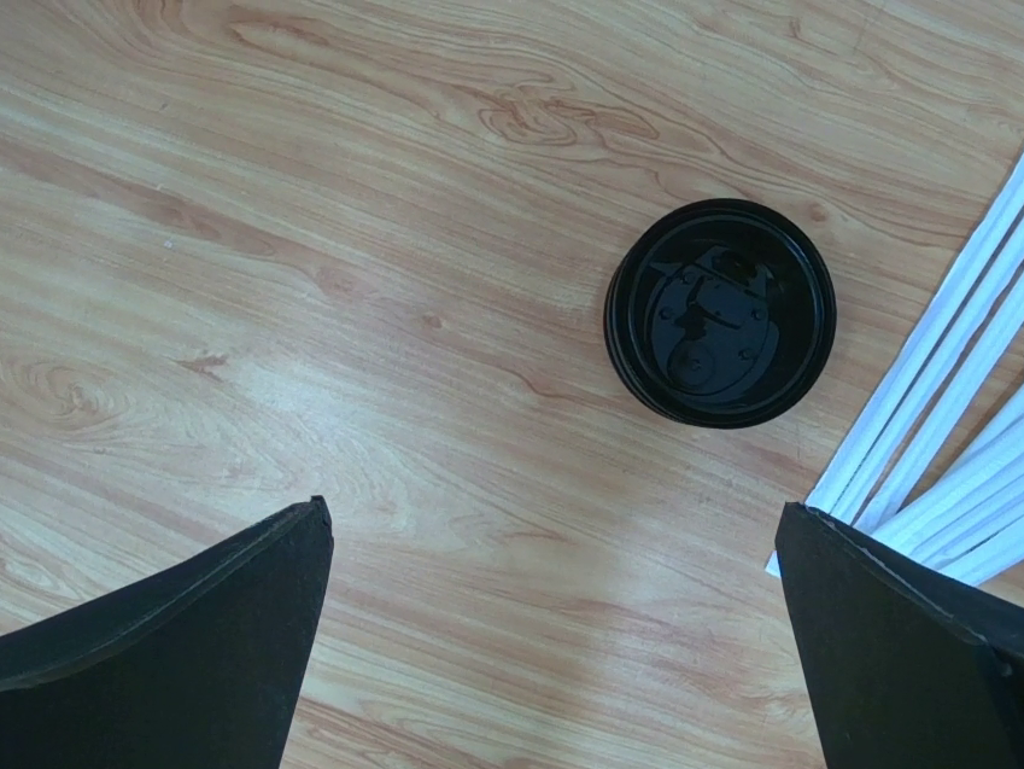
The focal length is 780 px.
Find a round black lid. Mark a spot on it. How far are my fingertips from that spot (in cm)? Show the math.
Where the fingertips would meet: at (551, 521), depth ≈ 14.9 cm
Round black lid: at (723, 309), depth ≈ 32.2 cm
Ahead = object depth - fingertip depth = 32.2 - 14.9 = 17.3 cm
Right of the fingertips ≈ 7.0 cm
Down from the fingertips ≈ -6.8 cm
Straight-line distance = √(ahead² + right² + down²) = √(17.3² + 7.0² + (-6.8)²) = 19.9 cm
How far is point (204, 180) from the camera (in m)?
0.367
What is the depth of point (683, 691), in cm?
36.8
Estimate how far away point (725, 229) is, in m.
0.318
